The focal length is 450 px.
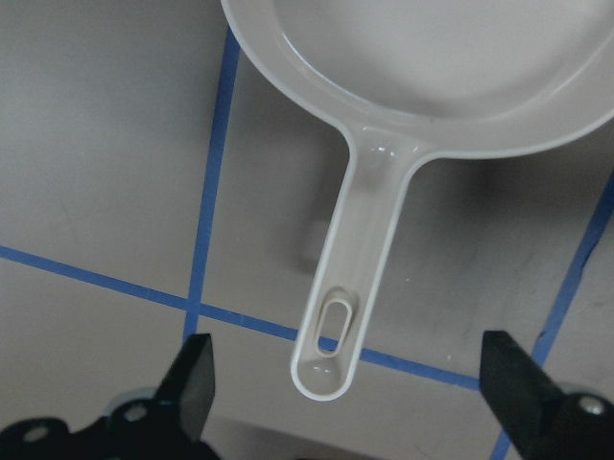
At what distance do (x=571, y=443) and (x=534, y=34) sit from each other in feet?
0.733

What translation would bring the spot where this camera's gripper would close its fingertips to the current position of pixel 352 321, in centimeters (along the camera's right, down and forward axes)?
(0.7, 0.7, 6.0)

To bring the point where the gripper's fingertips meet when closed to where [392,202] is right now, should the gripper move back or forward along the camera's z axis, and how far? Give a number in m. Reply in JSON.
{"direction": "forward", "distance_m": 0.052}

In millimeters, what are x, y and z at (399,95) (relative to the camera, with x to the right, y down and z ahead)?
(48, -76, 255)

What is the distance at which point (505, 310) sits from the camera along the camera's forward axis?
290 millimetres

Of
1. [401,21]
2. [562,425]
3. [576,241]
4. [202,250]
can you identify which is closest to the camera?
[562,425]

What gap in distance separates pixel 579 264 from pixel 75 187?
13.06 inches

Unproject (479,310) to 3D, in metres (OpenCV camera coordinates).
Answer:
(0.107, 0.053, 0.292)

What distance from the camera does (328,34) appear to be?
251mm

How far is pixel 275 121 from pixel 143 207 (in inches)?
4.31

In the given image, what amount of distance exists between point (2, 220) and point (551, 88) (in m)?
0.369

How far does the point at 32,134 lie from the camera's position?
0.299 metres

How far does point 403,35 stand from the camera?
0.807 ft

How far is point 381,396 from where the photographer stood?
322 mm

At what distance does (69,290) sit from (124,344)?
57mm

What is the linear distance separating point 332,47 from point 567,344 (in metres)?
0.239

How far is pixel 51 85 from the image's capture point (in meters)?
0.287

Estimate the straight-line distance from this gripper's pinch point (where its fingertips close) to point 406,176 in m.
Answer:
0.084

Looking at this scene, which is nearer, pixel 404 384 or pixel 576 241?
pixel 576 241

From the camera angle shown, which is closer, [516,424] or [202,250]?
[516,424]

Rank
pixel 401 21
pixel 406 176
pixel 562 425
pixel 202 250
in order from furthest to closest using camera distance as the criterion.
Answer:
pixel 202 250 > pixel 401 21 > pixel 406 176 > pixel 562 425

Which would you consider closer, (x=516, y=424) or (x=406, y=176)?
(x=516, y=424)

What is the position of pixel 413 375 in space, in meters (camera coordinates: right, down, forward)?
(0.068, 0.103, 0.313)

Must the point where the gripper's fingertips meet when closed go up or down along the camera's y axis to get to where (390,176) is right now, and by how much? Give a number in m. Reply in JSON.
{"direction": "up", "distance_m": 0.063}

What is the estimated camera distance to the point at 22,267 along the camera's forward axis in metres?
0.332

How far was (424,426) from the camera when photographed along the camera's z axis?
325 mm

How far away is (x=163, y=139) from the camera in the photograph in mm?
288
